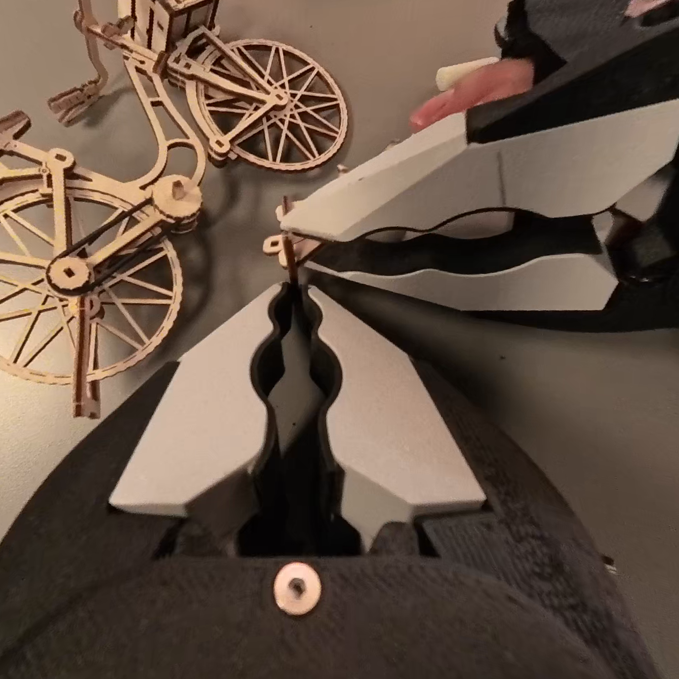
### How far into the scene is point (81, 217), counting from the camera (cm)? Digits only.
15.0

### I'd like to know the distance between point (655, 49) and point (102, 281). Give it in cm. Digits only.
14.5

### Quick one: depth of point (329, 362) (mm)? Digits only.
101

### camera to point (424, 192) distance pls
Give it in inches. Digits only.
4.1

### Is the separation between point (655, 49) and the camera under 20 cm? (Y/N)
Y

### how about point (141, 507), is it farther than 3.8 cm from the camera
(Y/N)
Y

